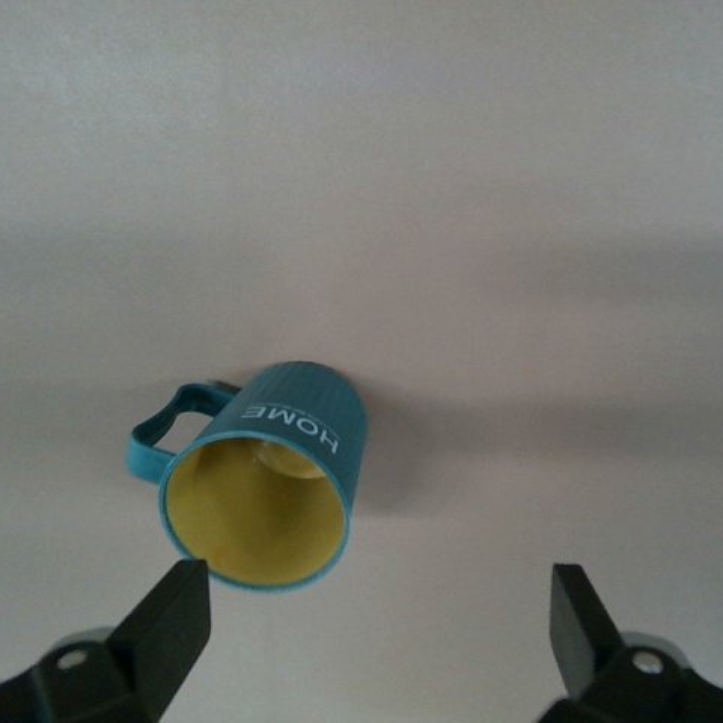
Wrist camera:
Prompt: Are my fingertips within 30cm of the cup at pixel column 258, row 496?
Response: yes

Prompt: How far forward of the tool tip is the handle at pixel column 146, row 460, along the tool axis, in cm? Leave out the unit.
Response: 9.5

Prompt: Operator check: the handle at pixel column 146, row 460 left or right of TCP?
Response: left

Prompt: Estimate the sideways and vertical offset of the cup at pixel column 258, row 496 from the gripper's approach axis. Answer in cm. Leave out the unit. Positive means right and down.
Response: -7.9, 3.2

